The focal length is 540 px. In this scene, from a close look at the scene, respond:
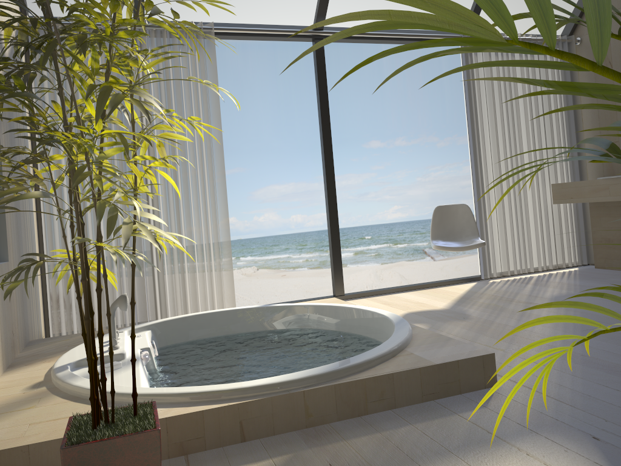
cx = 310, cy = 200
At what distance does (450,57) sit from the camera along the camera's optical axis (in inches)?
589

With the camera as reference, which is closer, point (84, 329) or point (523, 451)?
point (84, 329)

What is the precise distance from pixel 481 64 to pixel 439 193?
48.7ft

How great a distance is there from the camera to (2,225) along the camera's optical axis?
259 centimetres

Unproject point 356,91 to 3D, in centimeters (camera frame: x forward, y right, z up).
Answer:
(1490, 129, 304)

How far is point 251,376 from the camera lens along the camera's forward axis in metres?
2.32

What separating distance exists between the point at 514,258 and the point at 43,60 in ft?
13.8

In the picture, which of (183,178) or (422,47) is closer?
(422,47)

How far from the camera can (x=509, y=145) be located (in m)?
4.60

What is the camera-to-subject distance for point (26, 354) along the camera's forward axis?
2.63 metres

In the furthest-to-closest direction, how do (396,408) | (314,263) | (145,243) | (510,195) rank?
(314,263) → (510,195) → (145,243) → (396,408)

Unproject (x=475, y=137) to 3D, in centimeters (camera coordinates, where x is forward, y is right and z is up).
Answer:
(449, 138, 53)

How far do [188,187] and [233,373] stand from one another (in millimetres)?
1636

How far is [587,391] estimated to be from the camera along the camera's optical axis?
189cm

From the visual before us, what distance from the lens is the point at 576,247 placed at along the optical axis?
189 inches

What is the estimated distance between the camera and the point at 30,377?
2.21 meters

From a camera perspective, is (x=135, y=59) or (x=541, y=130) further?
(x=541, y=130)

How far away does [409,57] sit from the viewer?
49.1ft

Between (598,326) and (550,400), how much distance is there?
4.79 feet

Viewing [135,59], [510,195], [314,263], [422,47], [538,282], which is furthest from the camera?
[314,263]

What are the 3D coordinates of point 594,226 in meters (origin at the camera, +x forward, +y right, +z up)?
(4.72, 2.50, -0.22)

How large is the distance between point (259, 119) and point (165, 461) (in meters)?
13.3

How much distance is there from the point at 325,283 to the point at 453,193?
4.34m
